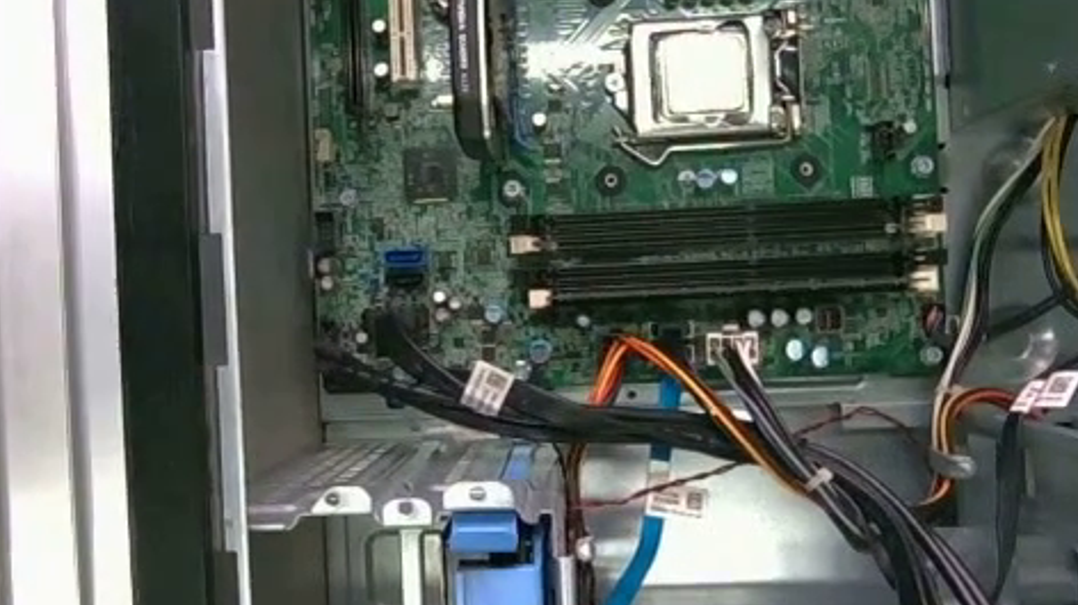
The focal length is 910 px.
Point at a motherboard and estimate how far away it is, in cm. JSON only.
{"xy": [620, 35], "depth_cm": 35.7}
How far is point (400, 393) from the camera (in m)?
0.312
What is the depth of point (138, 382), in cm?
21.3
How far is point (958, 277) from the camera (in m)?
0.349
